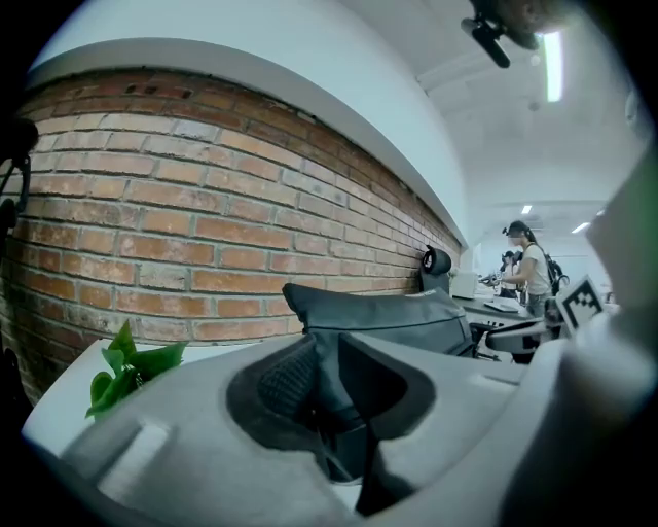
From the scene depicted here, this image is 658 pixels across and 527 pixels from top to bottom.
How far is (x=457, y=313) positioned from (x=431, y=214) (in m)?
1.09

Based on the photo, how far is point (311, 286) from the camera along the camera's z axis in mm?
448

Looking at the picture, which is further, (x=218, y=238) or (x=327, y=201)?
(x=327, y=201)

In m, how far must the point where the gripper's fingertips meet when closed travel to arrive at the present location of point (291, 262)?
0.32

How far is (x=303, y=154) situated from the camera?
409mm

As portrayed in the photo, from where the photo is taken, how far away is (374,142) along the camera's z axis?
467 millimetres

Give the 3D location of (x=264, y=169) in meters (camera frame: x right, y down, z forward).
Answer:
(-0.168, -0.235, 0.348)

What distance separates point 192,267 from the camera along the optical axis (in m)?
0.27

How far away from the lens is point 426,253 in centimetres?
91.5

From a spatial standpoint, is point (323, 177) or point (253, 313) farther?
point (323, 177)

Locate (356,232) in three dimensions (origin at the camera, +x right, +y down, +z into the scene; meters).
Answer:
(0.093, -0.105, 0.550)

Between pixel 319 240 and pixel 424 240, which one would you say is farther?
pixel 424 240

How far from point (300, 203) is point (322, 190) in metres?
0.09

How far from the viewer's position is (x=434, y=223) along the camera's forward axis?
3.561 feet

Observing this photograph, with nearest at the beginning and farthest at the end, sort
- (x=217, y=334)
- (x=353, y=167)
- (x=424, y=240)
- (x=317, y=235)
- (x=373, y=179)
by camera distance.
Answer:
(x=217, y=334), (x=317, y=235), (x=353, y=167), (x=373, y=179), (x=424, y=240)

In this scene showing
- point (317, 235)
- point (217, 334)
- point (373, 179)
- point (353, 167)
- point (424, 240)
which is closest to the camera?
point (217, 334)

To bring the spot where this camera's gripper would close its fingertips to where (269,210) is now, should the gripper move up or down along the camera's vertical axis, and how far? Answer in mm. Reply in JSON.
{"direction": "up", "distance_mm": 181}

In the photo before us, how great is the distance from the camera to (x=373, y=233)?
2.009 feet

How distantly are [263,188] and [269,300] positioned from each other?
0.922 feet

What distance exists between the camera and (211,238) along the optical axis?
0.950 ft

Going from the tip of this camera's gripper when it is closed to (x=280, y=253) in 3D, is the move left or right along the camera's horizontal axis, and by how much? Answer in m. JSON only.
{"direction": "left", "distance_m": 0.137}

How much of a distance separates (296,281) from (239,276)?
15.0 cm

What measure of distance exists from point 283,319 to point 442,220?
4.425 ft

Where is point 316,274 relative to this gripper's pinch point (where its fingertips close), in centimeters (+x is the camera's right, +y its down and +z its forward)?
(-5.0, -1.5, 34.7)

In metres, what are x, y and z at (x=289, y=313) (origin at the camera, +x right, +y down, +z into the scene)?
(-0.113, 0.144, 0.410)

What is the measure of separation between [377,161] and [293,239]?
0.54 m

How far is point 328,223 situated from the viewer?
476 mm
